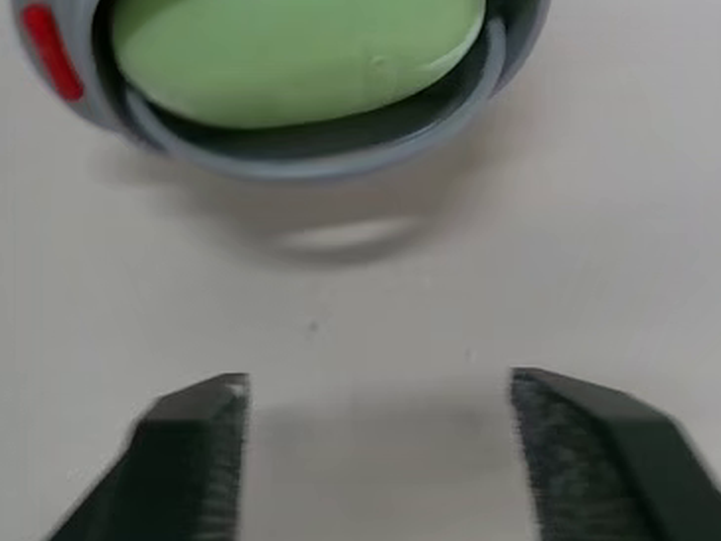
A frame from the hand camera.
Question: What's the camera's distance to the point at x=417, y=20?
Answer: The camera is 0.096m from the point at x=417, y=20.

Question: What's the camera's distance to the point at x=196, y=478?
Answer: The camera is 0.070m from the point at x=196, y=478.

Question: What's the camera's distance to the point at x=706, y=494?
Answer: The camera is 0.070m from the point at x=706, y=494.

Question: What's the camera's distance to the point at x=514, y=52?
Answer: The camera is 0.113m from the point at x=514, y=52.

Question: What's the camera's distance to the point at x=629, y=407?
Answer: The camera is 0.083m from the point at x=629, y=407.

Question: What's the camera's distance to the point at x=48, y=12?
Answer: The camera is 0.096m from the point at x=48, y=12.

